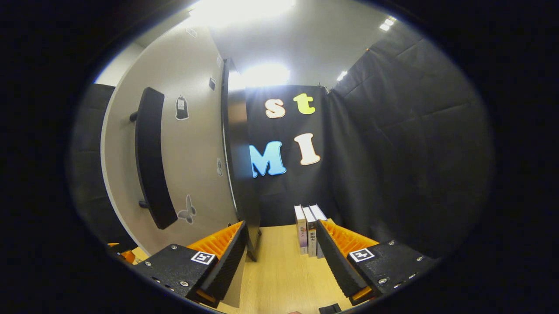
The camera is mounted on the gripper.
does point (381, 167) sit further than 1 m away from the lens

no

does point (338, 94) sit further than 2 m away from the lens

no

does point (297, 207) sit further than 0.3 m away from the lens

yes

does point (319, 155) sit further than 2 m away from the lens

no

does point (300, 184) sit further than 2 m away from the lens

no

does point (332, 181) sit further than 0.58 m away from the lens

yes

